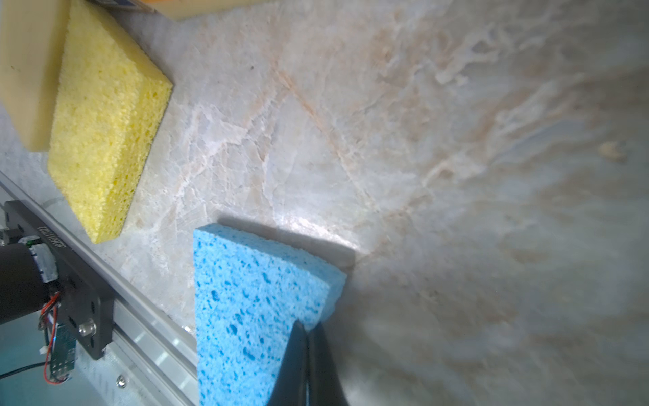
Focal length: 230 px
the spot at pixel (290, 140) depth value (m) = 0.098
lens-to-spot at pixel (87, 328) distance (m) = 0.185
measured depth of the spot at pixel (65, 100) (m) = 0.146
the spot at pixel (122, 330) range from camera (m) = 0.198
